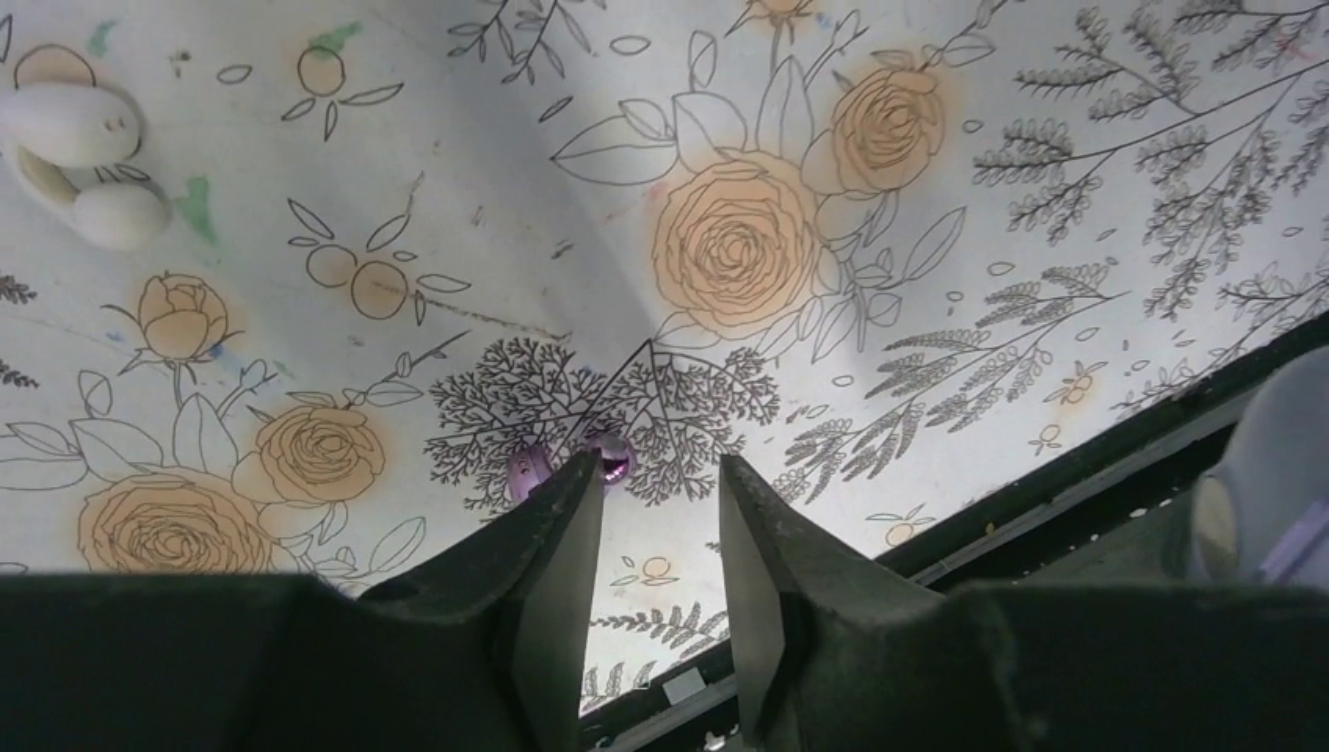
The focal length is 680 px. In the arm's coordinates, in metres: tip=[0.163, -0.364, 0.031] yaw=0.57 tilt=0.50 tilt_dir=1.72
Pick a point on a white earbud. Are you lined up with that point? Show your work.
White earbud: at (66, 124)
Where the gripper would land: (641, 426)
Offset right in the picture ≈ -0.095 m
Offset up in the picture ≈ 0.073 m
Picture right, in the arm's axes = (cos(yaw), sin(yaw)) = (cos(0.57), sin(0.57)) = (0.842, 0.540)
Picture up, in the arm's axes = (-sin(yaw), cos(yaw)) = (-0.540, 0.842)
Move = offset right × picture right + offset up × picture up = -0.095 × (0.842, 0.540) + 0.073 × (-0.540, 0.842) = (-0.119, 0.010) m
Target = tip + move = (0.163, -0.364) + (-0.119, 0.010) = (0.044, -0.354) m
Length of the move = √((-0.119)² + 0.010²) = 0.119 m
Lined up (within 0.02 m)? 0.119 ≥ 0.02, so no
